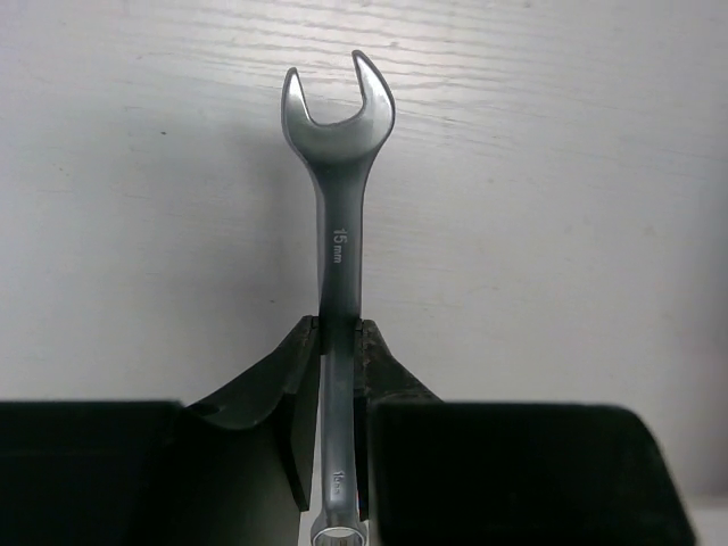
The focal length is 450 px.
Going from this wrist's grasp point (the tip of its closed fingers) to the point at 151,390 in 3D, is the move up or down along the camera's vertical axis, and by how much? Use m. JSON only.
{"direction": "down", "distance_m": 0.039}

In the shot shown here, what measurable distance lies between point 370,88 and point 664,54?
0.523ft

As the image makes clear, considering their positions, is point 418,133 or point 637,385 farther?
point 637,385

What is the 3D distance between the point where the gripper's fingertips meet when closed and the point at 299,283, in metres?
0.07

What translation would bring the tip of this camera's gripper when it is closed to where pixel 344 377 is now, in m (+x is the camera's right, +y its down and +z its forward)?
(0.002, 0.017, 0.001)

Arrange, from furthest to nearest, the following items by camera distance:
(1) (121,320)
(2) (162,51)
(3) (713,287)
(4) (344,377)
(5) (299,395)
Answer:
(3) (713,287), (1) (121,320), (2) (162,51), (4) (344,377), (5) (299,395)

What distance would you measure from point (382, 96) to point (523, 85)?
0.10 m

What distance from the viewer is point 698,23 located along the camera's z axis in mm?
192

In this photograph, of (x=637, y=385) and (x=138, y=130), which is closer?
(x=138, y=130)

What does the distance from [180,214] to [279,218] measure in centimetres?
4.2

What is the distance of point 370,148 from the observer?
12.4 centimetres

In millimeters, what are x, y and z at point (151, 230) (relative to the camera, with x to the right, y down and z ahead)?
(-89, -20, 193)

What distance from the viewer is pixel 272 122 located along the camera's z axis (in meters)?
0.18

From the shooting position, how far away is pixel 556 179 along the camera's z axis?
20.9cm

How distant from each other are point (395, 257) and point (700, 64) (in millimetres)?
161

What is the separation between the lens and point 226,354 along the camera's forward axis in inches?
8.59

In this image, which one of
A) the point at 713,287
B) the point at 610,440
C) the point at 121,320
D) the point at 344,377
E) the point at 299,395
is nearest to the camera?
the point at 610,440

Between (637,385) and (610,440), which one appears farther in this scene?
(637,385)

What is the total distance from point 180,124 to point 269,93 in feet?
0.12

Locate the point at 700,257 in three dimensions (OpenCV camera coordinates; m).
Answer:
(0.182, -0.010, 0.233)

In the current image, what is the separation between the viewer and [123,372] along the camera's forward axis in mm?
215

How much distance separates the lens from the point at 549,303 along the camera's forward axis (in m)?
0.23

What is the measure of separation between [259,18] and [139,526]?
0.599ft

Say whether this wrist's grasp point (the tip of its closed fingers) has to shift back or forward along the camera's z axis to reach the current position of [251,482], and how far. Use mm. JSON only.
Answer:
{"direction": "back", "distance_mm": 91}

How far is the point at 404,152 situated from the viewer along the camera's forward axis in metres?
0.20

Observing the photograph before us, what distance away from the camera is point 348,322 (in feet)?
0.47

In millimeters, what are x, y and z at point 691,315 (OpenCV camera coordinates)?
(187, 21, 246)
